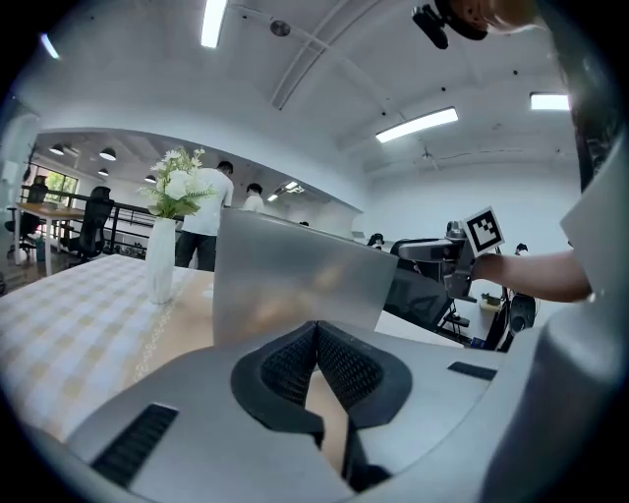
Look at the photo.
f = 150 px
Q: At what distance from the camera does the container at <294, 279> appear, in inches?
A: Roughly 6.7 inches
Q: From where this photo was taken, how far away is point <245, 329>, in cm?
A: Roughly 15.7 centimetres
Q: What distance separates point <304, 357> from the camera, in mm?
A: Roughly 87 millimetres
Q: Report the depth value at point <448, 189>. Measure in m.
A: Roughly 2.492 metres
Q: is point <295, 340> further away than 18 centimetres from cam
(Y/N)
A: N
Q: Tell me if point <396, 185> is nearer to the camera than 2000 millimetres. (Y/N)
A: N
